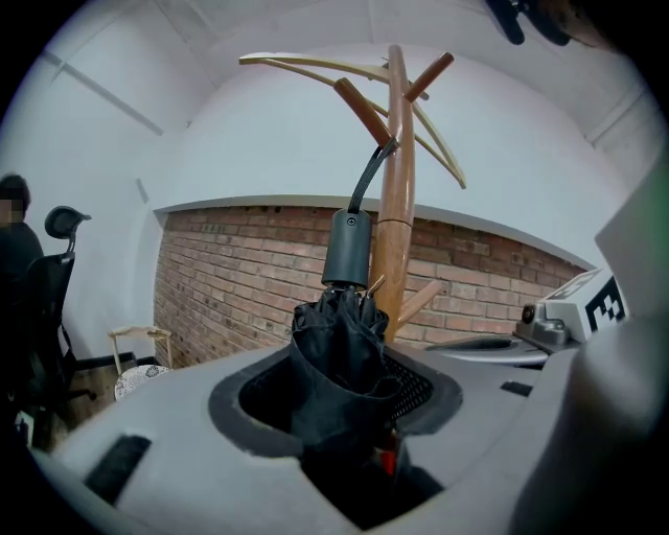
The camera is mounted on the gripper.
<question>The point at (422, 329) nearer to the lens than the coat stand near (395, 208)?</question>
<answer>Nope</answer>
<question>Please report the distance between the lens and the point at (280, 177). Measure in inches. Roughly is fine.</question>
<answer>About 21 in</answer>
<question>Can you tell how far the point at (271, 295) is from the camera (inches)? Roughly is fine.</question>
<answer>About 25 in</answer>
<question>From the camera, how far is the point at (256, 297) (inches)? Roughly is fine.</question>
<answer>About 26 in</answer>
<question>the camera and the point at (299, 237) more than 10 in apart?</question>
<answer>Yep</answer>
<question>From the camera, how far is the point at (212, 350) (inches)? Roughly is fine.</question>
<answer>About 27 in</answer>
<question>Determine the distance from the coat stand near (395, 208) to the point at (271, 295). Measure in inches. Roughly is fine.</question>
<answer>About 25 in</answer>
<question>Judge whether the point at (209, 282) lies more than 70 in away from the camera.</question>
<answer>Nope</answer>
